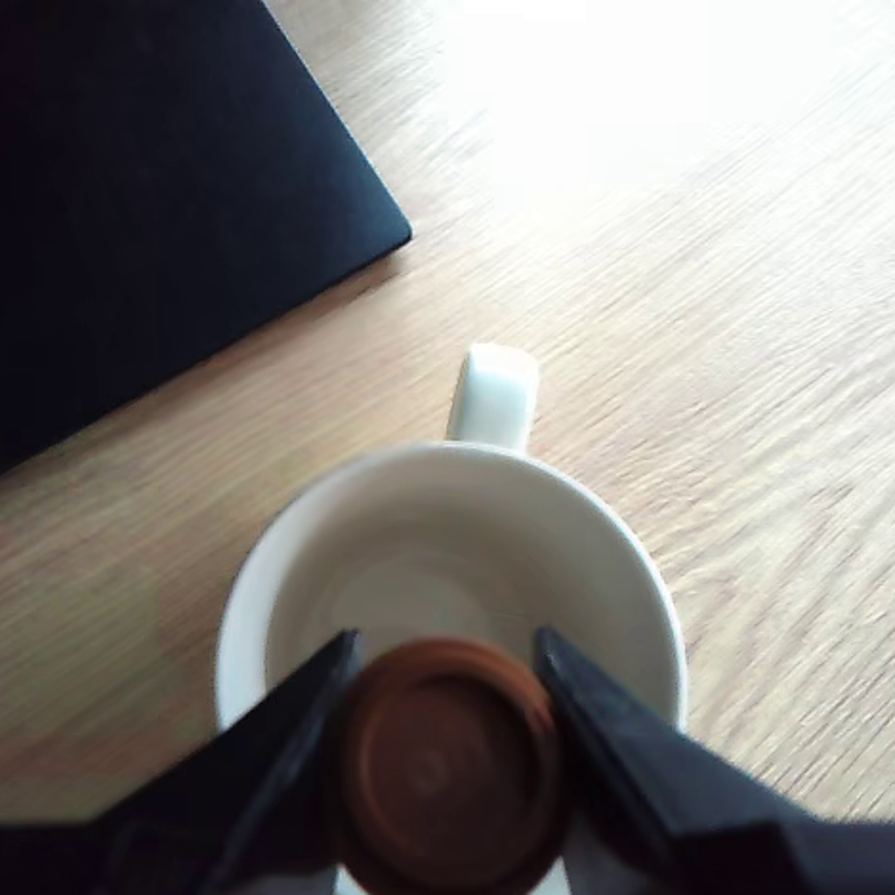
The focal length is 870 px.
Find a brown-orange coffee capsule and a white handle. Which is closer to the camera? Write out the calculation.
Brown-orange coffee capsule: pixel (451, 773), depth ≈ 9.4 cm
White handle: pixel (493, 395), depth ≈ 17.0 cm
Comparison: 9.4 < 17.0
Answer: brown-orange coffee capsule
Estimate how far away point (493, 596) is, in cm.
22.2
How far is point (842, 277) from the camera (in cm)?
25.3
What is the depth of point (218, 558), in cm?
23.0
